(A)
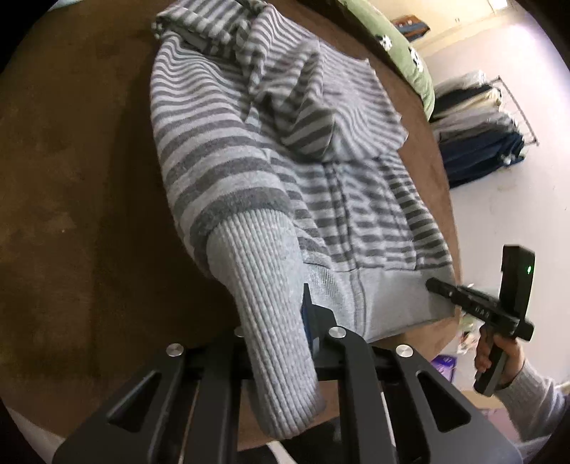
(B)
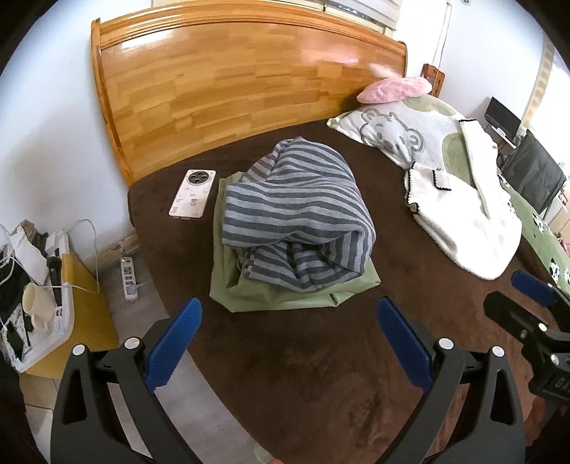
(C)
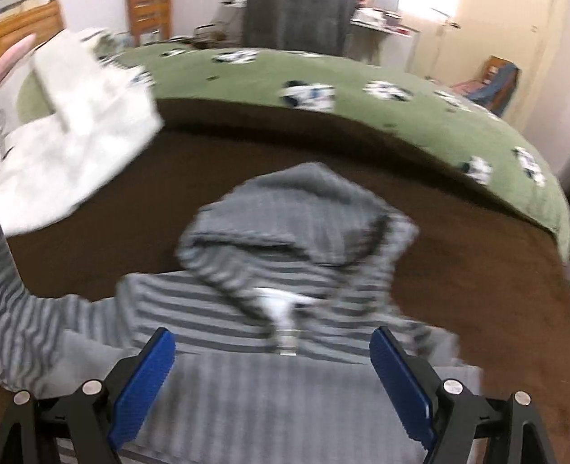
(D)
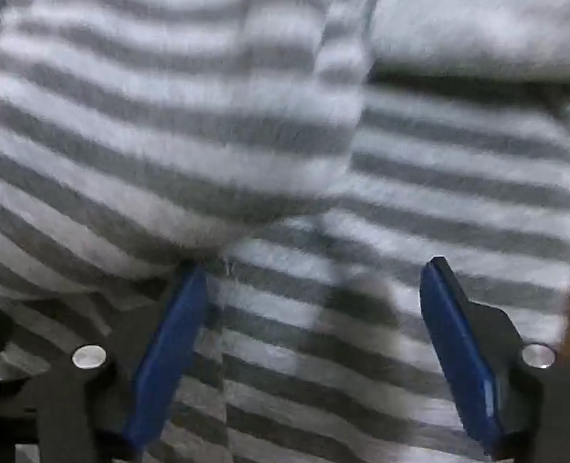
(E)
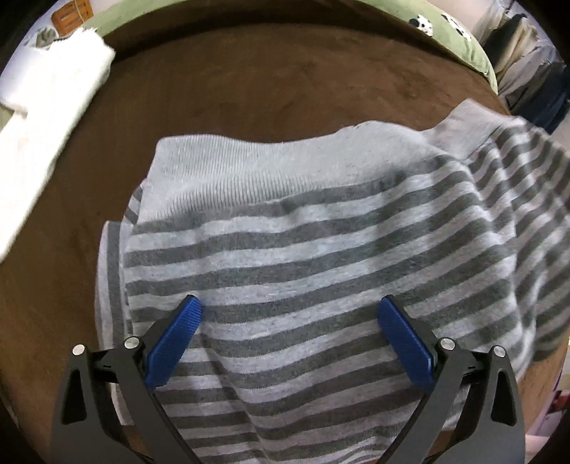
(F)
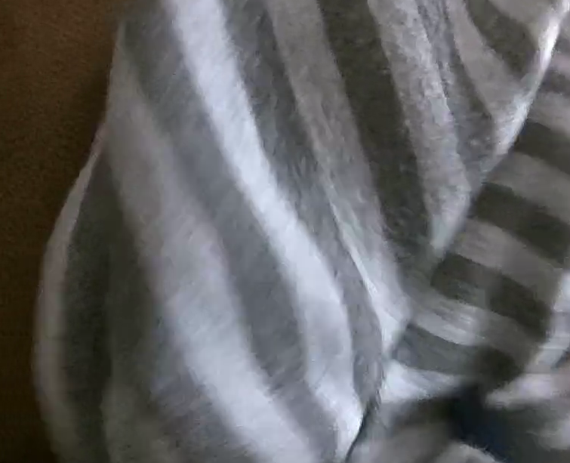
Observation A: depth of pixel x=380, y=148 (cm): 26
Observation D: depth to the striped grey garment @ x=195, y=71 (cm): 12
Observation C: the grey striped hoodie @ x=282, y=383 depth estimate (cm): 24
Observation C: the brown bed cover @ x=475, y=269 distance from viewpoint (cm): 40
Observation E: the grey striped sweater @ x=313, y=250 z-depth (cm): 12
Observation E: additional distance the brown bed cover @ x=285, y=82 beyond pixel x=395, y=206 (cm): 10
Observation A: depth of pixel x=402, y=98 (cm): 58
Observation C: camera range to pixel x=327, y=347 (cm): 28
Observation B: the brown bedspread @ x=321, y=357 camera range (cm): 30
